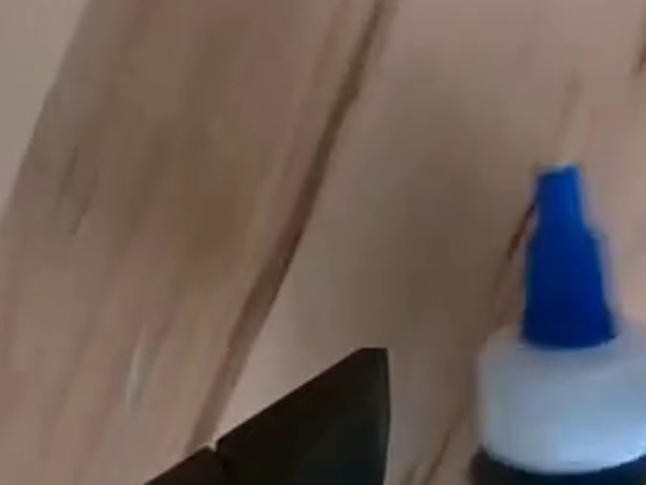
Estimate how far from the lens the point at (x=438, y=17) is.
4.5 inches.

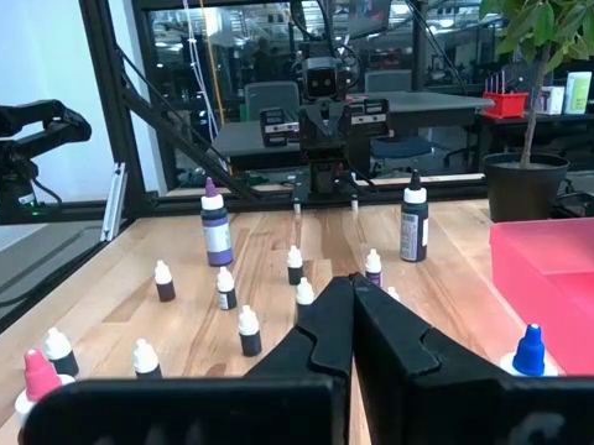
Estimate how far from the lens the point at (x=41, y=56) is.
101.4 inches.

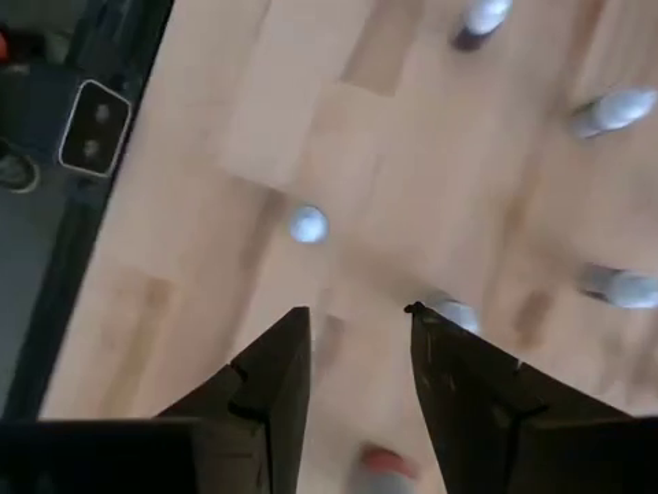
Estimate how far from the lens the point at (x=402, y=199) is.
9.9 inches.

